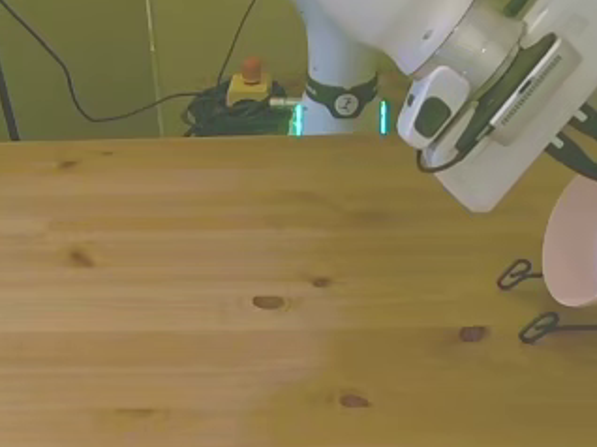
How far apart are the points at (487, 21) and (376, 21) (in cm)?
8.3
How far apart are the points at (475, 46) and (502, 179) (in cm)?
11.6
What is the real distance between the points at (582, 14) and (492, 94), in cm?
9.0
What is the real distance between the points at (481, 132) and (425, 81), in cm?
6.5
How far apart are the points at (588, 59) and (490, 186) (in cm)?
12.3
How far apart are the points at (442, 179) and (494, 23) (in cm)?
12.8
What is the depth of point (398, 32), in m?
0.571
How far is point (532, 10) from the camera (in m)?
0.588
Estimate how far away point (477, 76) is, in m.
0.567
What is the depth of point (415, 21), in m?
0.564
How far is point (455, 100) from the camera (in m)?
0.578
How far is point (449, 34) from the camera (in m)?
0.568
